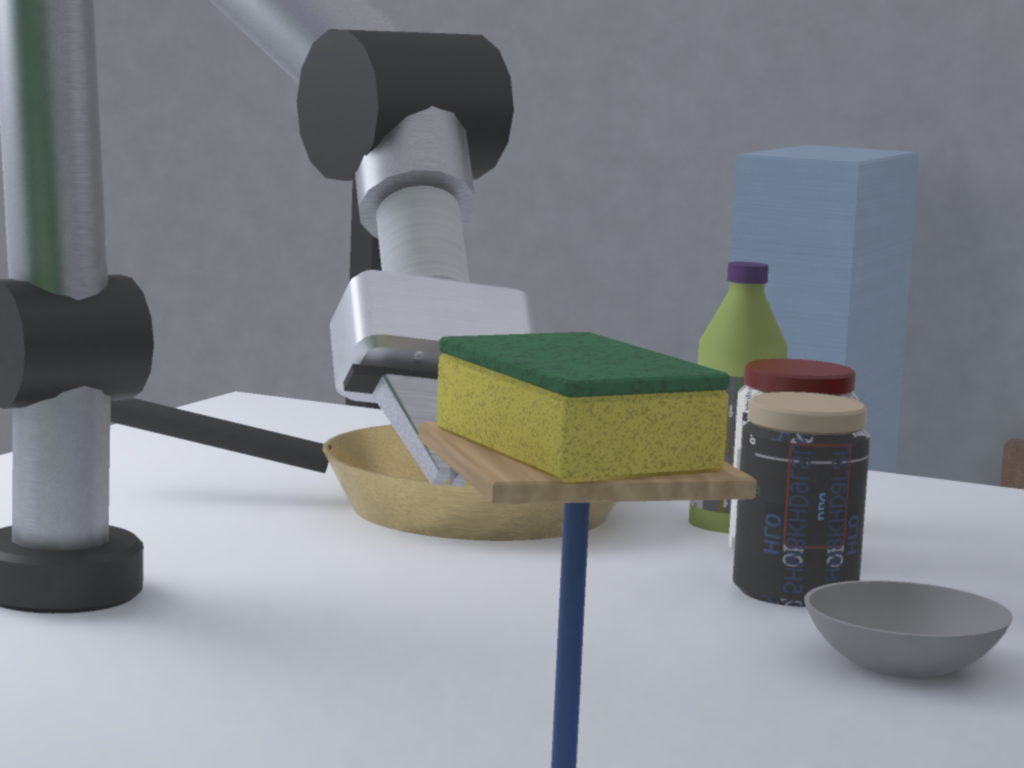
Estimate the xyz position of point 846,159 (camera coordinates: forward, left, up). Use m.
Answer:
(3.463, -0.533, 0.358)

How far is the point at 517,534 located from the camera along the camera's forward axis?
154.9cm

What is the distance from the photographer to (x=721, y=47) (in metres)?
4.122

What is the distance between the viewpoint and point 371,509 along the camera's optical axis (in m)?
1.575

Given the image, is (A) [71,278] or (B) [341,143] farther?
(A) [71,278]

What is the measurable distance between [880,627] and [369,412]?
31.01 inches

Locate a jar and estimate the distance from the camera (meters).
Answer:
(801, 495), 1.391 meters

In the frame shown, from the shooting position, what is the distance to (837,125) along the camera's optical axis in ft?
13.286

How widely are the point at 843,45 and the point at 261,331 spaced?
139.7cm

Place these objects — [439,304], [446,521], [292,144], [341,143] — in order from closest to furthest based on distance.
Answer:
1. [439,304]
2. [341,143]
3. [446,521]
4. [292,144]

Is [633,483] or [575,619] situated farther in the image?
[575,619]

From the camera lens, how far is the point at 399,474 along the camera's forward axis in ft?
5.614

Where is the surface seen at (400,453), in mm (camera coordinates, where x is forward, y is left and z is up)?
(1720, 88, -55)

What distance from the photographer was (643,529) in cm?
160.5

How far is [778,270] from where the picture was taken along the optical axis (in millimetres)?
3479

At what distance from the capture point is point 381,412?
202.4 cm

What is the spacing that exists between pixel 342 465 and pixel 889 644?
19.12 inches

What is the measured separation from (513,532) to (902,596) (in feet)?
1.042
